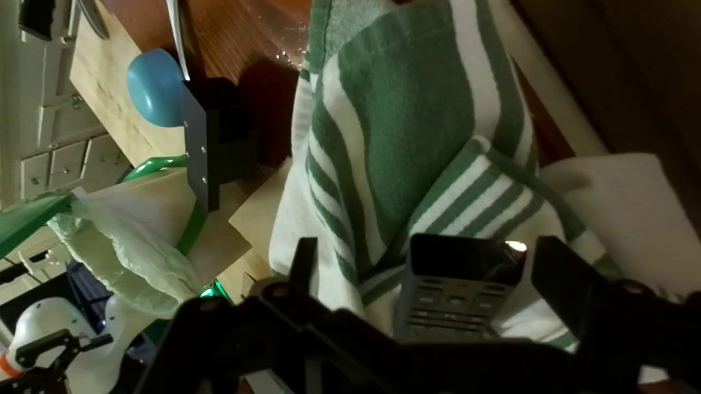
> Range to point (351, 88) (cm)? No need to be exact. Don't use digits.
Eighteen centimetres
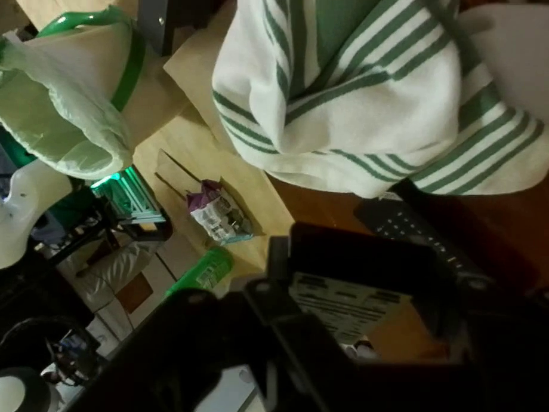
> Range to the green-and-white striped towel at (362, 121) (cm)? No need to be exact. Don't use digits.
Twenty-nine centimetres
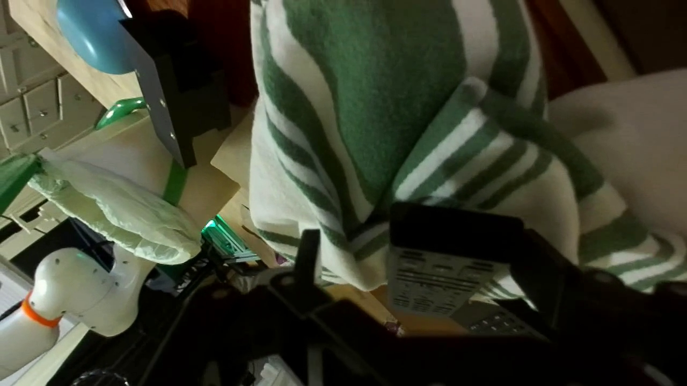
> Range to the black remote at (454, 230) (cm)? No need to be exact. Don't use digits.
Fourteen centimetres
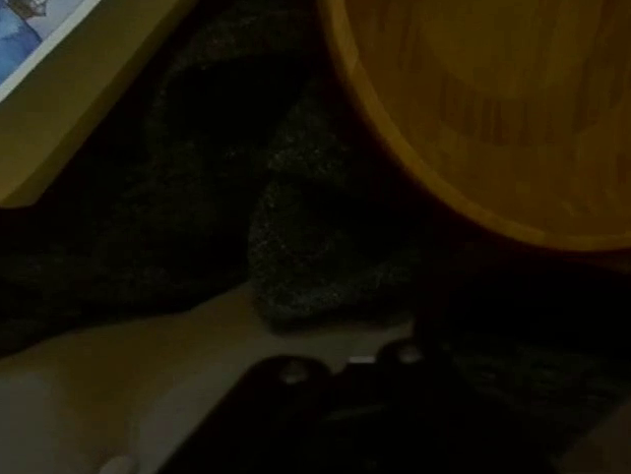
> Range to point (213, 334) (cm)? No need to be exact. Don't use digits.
Forty-one centimetres
